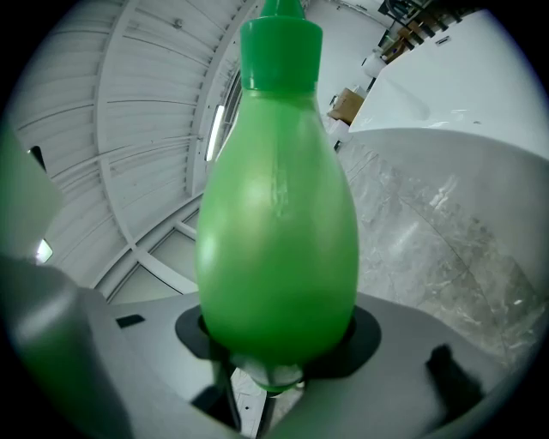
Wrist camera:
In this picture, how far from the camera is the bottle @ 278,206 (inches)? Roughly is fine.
3 in
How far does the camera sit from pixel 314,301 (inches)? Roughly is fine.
3 in
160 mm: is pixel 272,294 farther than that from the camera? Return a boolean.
false
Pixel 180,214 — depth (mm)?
2595 mm
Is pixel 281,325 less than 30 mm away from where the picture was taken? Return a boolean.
false
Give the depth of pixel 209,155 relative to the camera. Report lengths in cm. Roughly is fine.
259 cm
